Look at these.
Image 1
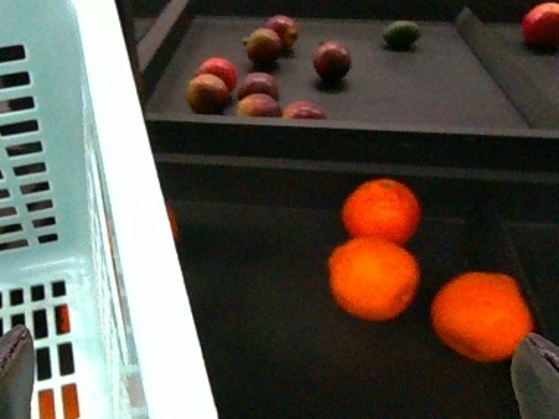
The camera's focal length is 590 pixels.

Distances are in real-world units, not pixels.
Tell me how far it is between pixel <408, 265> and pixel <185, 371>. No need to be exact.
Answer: 0.54 meters
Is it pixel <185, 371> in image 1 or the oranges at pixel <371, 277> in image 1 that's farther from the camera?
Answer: the oranges at pixel <371, 277> in image 1
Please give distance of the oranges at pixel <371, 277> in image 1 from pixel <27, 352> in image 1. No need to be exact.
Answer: 0.57 meters
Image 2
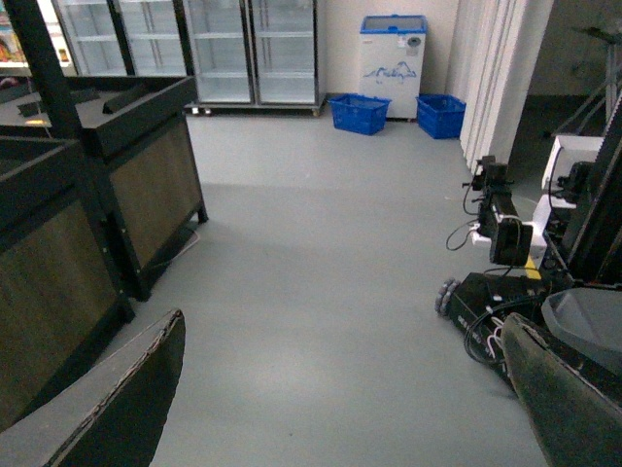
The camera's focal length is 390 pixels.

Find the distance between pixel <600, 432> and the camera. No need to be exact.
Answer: 0.07 meters
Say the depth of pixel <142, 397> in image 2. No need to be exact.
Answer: 0.08 meters
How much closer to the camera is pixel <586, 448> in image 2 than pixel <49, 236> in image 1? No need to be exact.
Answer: 0.28 meters
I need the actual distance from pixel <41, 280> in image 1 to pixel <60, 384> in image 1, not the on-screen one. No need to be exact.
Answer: 0.08 meters
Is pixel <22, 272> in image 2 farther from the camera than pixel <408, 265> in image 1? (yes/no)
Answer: yes
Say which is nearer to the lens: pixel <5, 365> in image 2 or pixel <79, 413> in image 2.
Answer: pixel <79, 413> in image 2
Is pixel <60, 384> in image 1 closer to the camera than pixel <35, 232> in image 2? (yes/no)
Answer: yes
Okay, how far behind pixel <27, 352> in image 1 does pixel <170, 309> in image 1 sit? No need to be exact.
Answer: 0.07 meters
